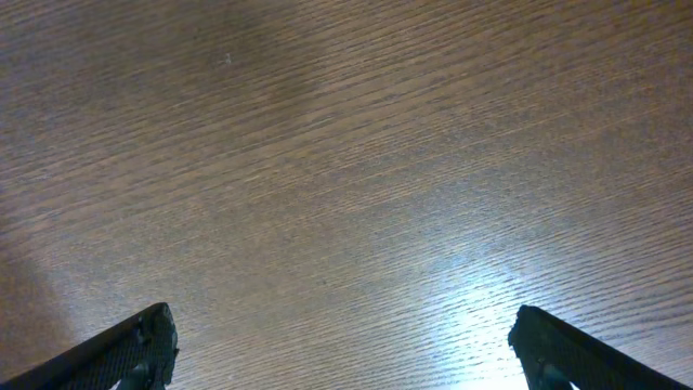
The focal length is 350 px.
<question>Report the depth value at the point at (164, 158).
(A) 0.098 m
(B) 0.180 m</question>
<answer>B</answer>
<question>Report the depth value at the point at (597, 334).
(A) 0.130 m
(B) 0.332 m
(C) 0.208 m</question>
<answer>C</answer>
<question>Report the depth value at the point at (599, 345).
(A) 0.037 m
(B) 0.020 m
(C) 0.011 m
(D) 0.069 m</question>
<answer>D</answer>
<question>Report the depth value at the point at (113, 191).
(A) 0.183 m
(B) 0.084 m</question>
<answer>A</answer>
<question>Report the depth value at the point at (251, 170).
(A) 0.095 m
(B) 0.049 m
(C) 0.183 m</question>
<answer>C</answer>
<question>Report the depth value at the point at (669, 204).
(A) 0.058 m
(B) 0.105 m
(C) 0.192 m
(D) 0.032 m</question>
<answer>C</answer>
